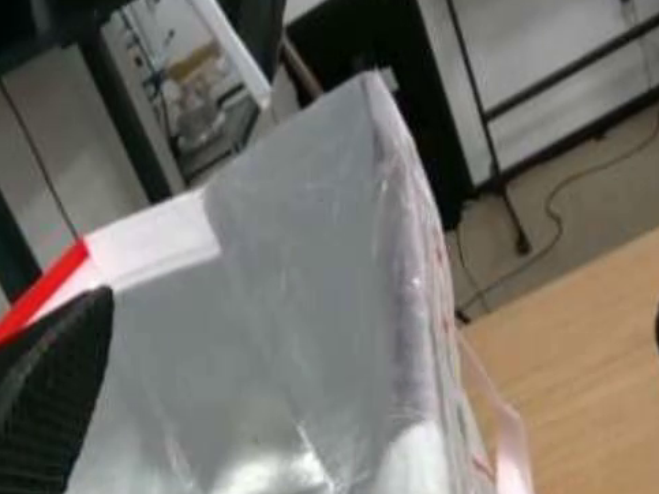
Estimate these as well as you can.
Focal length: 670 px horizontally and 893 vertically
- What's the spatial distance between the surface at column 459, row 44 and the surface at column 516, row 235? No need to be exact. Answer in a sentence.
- The vector from the surface at column 459, row 44 to the surface at column 516, row 235 has a length of 61 centimeters.
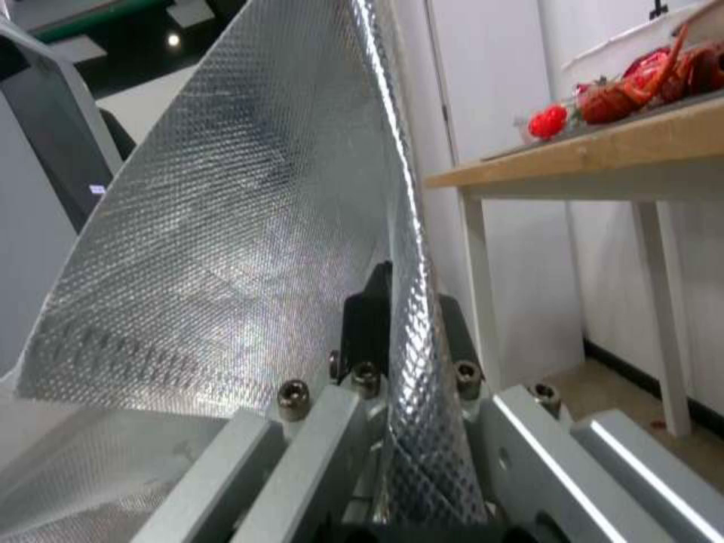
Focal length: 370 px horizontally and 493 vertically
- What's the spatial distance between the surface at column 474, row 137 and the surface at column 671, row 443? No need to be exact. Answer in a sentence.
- The vector from the surface at column 474, row 137 to the surface at column 671, row 443 has a length of 92 centimeters.
